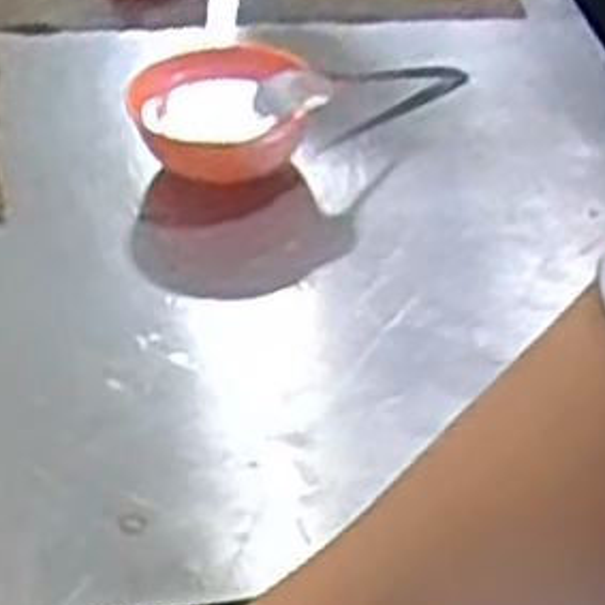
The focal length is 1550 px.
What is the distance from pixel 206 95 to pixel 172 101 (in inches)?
0.87

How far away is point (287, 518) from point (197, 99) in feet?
0.893

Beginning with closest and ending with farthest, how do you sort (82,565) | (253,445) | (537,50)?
(82,565), (253,445), (537,50)

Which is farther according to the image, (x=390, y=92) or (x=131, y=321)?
(x=390, y=92)

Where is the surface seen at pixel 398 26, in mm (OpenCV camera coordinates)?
(60, -173, 977)

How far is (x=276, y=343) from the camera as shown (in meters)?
0.739

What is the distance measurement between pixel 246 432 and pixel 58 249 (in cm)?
18.6

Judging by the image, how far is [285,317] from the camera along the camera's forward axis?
74.9cm

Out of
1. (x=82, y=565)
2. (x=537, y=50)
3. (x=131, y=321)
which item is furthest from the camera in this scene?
(x=537, y=50)

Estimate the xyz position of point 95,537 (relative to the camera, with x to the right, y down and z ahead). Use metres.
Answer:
(-0.086, 0.097, 0.637)

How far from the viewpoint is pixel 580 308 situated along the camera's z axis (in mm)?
307

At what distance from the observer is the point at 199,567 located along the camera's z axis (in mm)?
626

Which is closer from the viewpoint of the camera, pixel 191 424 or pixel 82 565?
pixel 82 565

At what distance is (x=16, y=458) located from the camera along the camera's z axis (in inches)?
26.55

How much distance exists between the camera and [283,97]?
0.832 meters

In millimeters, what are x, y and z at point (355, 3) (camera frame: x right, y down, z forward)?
(34, -193, 999)

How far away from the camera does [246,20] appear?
99.5 centimetres

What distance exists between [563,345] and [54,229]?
559 millimetres

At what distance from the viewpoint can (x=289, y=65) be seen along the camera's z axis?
862 millimetres

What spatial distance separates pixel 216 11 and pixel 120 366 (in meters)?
0.358

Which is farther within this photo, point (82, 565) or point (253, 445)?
point (253, 445)

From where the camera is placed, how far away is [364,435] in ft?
2.259

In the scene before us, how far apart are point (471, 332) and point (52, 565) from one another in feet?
0.773
